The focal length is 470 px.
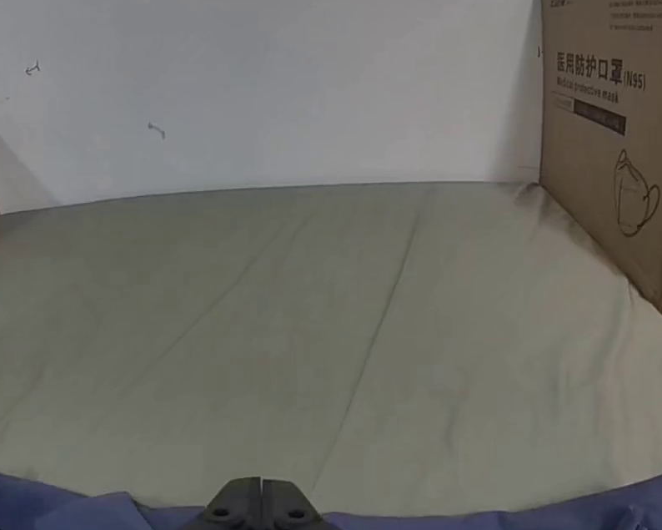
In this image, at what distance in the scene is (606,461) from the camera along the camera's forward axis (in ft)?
1.142

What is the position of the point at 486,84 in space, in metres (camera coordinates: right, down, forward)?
(0.366, -0.410, 1.018)

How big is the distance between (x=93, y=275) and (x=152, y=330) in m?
0.248

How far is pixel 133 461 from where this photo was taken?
1.202 feet

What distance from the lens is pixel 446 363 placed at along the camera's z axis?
486 millimetres

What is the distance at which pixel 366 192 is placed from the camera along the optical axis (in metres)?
1.038

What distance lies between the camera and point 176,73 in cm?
103.2

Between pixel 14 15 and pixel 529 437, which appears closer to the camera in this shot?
pixel 529 437

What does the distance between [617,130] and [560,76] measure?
276 mm

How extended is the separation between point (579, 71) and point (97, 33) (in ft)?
3.536

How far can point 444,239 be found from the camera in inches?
30.60

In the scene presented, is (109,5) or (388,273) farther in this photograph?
(109,5)

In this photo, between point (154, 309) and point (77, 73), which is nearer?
point (154, 309)

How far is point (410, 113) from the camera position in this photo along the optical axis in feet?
3.476

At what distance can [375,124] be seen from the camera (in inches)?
42.26

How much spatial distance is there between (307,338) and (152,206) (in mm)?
700

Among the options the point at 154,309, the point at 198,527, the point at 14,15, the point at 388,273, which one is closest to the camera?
the point at 198,527

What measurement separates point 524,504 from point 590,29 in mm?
778

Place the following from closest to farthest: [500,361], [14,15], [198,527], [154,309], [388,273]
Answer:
[198,527]
[500,361]
[154,309]
[388,273]
[14,15]

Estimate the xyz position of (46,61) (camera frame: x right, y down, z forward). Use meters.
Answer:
(-0.720, -0.547, 1.012)

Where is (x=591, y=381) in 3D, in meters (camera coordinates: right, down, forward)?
(0.275, 0.116, 0.443)

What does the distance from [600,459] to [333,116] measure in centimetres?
90.7

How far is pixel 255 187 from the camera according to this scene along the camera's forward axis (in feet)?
3.780
